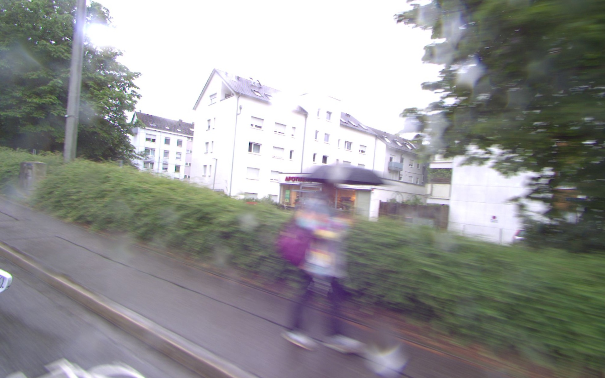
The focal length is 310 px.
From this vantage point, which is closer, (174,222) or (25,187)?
(174,222)

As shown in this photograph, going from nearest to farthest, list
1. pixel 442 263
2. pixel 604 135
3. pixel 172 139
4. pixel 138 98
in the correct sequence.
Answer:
pixel 442 263, pixel 604 135, pixel 138 98, pixel 172 139

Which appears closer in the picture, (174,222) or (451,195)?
(174,222)

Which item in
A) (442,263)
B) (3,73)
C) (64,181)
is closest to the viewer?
(442,263)

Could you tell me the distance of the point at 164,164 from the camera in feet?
221

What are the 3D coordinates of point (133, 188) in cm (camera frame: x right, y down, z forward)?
(-360, -17, 656)

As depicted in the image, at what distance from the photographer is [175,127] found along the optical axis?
7080cm

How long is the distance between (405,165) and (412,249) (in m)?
52.0

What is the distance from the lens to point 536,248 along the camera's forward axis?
22.4 feet

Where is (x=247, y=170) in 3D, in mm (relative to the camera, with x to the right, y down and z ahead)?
(-6569, -3023, 36230)

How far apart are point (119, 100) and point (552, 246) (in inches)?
969

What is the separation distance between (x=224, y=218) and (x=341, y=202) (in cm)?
268

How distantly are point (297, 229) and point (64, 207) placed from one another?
7.54 metres

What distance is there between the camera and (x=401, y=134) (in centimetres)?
664

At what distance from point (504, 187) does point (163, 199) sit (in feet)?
72.2

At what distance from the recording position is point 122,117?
71.6ft

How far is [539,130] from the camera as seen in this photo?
4.37 m

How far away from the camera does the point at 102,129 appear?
74.3ft

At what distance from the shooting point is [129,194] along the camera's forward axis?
21.1 feet

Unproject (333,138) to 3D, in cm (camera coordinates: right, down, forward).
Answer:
(401, -772, 4254)

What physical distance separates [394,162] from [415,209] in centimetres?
2667

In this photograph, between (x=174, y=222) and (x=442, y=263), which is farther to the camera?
(x=174, y=222)

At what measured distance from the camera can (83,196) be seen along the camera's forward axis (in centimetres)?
718
